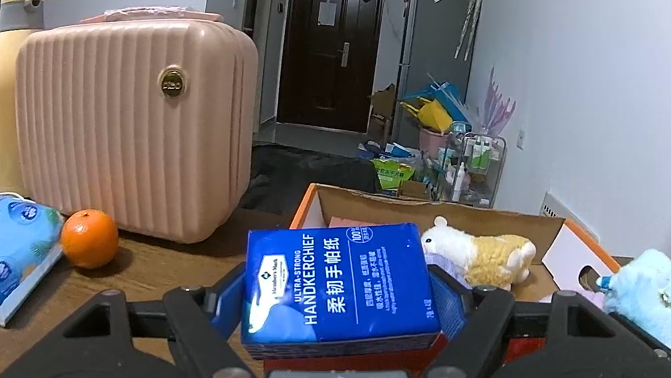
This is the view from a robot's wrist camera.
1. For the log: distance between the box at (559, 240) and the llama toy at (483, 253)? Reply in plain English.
The vector from the box to the llama toy has a length of 15.2 centimeters.
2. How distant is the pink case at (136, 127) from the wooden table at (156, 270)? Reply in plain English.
A straight line from the wooden table to the pink case would be 14.3 centimeters long.
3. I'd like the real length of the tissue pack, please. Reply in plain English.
In the real world, the longest dimension of the tissue pack is about 6.8 centimeters.
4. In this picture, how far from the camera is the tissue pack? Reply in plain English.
From where the picture was taken, the tissue pack is about 13.0 centimeters away.
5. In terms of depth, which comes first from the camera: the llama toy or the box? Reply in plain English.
Weighing the llama toy against the box for camera distance, the nearer is the llama toy.
